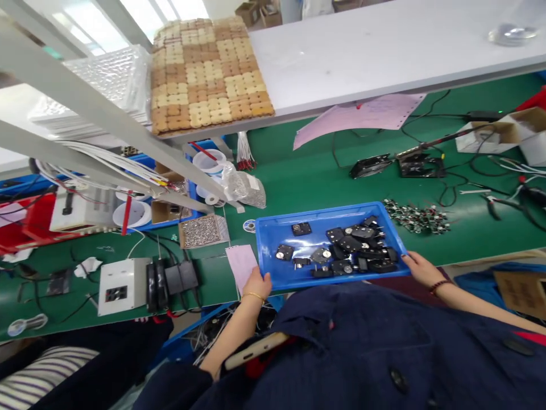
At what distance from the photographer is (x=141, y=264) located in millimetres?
681

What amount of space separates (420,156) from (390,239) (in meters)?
0.419

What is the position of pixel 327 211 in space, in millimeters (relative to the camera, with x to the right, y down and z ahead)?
(189, 31, 623)

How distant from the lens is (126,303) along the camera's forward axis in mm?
616

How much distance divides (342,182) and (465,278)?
126.8cm

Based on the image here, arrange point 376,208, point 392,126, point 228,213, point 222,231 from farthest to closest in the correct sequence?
point 228,213 → point 222,231 → point 376,208 → point 392,126

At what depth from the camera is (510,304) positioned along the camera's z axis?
0.873 m

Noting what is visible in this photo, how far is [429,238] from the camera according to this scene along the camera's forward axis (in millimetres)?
581

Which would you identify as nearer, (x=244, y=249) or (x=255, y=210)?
(x=244, y=249)

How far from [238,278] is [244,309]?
227 millimetres

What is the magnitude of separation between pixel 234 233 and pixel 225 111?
55.2 centimetres

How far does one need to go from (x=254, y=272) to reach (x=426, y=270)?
0.453 meters

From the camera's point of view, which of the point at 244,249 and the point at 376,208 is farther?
the point at 244,249

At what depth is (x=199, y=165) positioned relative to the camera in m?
0.762

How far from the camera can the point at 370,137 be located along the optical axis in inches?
28.92

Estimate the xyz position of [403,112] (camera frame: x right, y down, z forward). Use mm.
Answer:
(241, -226, 317)

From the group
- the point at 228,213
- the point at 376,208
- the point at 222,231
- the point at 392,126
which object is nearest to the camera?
the point at 392,126

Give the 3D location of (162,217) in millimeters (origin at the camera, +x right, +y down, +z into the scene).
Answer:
(-443, 67, 771)

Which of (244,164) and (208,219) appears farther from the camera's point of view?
(244,164)

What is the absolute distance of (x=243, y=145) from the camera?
31.79 inches

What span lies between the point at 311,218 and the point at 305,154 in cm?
39.5

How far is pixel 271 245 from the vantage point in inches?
25.33

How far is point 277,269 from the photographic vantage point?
2.033 feet
